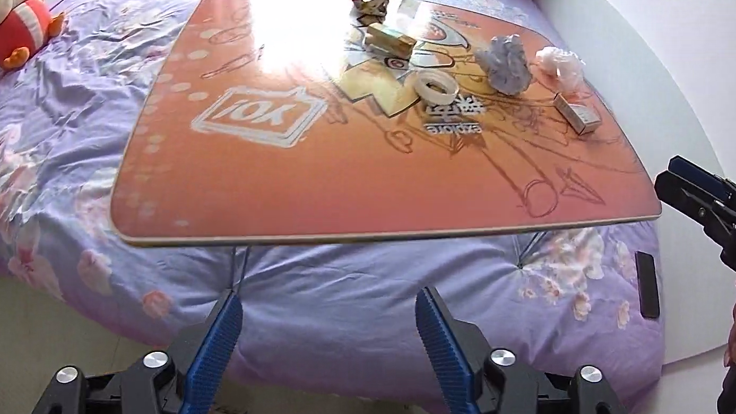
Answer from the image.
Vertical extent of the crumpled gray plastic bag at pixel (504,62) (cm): 5.1
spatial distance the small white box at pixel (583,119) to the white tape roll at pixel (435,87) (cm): 18.2
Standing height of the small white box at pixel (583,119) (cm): 1.8
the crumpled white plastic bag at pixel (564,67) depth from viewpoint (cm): 29.8
